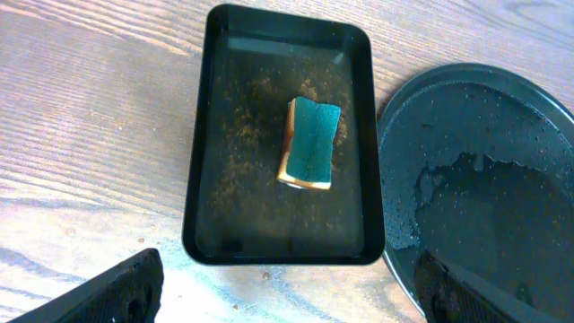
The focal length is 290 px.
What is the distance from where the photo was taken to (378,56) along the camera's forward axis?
387 mm

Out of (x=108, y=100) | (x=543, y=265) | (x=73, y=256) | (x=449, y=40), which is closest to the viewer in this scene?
(x=73, y=256)

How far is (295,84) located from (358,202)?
0.154m

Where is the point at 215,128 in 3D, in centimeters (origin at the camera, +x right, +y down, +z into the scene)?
(-7.9, -3.6, 31.0)

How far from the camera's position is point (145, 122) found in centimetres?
29.9

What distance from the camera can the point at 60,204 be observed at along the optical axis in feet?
0.860

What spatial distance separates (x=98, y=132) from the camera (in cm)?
28.6

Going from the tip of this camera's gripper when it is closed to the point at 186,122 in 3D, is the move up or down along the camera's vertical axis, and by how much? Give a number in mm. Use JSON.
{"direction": "up", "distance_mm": 76}

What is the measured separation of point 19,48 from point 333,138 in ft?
1.092

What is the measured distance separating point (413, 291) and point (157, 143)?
0.994 ft

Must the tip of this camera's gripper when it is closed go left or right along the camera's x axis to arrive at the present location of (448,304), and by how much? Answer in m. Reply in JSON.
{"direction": "right", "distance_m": 0.044}

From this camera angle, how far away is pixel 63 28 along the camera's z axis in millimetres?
309

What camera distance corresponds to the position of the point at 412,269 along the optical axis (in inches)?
12.24

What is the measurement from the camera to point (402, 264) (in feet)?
1.018

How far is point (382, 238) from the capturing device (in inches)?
11.18

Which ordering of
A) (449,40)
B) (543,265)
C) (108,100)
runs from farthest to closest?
(449,40) > (543,265) > (108,100)

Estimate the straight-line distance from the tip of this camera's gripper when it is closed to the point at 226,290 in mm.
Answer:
203

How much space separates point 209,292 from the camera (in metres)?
0.267

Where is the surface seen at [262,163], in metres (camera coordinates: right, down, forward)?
(-0.029, 0.002, 0.310)

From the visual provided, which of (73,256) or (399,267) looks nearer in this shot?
(73,256)

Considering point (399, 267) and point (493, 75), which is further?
point (493, 75)

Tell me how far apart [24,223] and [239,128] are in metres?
0.210

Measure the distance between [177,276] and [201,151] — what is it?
0.121m

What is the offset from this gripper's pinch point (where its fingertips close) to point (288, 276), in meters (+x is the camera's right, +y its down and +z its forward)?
(-0.001, 0.078, 0.189)

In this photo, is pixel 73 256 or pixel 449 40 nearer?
pixel 73 256

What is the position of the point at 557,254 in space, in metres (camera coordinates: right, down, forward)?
(0.329, 0.113, 0.355)

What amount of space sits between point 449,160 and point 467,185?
0.122 ft
